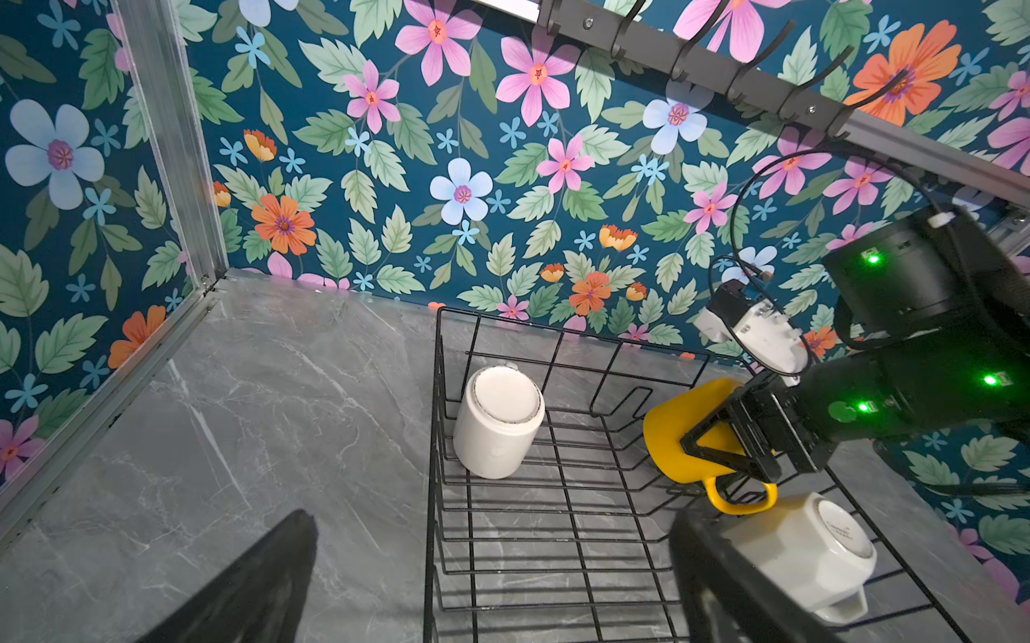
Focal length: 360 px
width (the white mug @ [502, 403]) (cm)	7.7
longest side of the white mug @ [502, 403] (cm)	11.1
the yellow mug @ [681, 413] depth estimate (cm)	36.2
